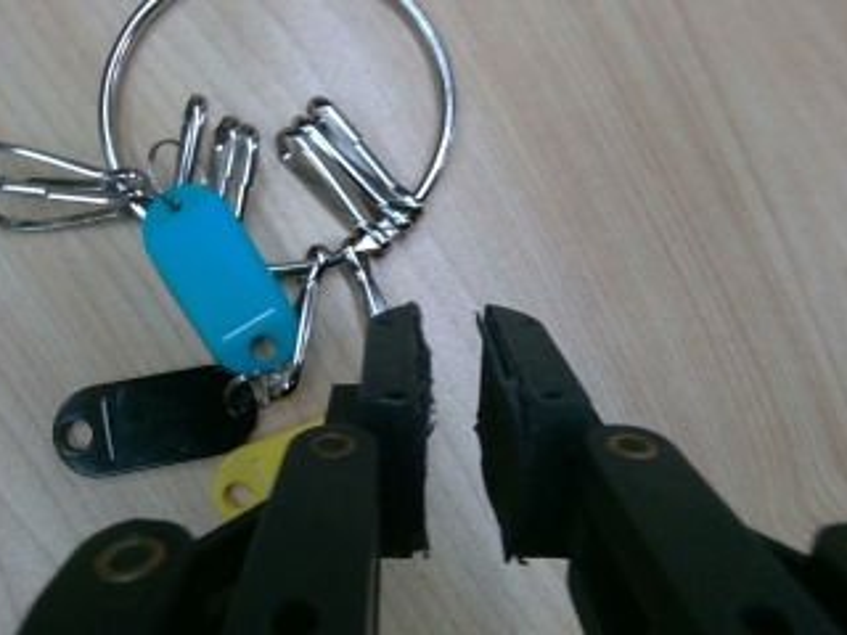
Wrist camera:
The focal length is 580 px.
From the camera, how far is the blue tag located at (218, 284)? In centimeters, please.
13.2 centimeters

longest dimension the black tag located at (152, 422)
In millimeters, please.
47 millimeters

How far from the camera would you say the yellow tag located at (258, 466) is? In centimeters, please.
13.3 centimeters

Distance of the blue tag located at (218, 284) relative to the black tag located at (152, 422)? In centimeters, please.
3.6 centimeters

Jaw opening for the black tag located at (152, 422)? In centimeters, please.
2.1 centimeters

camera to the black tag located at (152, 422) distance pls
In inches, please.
5.3 inches

